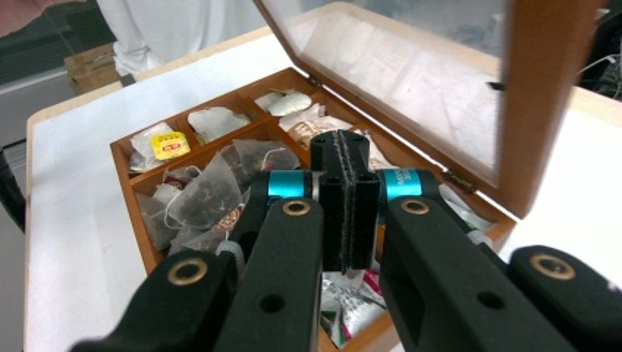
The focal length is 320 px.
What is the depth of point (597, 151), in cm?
28.3
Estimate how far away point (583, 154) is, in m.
0.283
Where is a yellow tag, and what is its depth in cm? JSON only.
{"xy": [169, 143], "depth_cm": 27.4}
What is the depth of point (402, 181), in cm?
9.3
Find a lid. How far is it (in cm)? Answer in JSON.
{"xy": [405, 55], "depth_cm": 16.7}
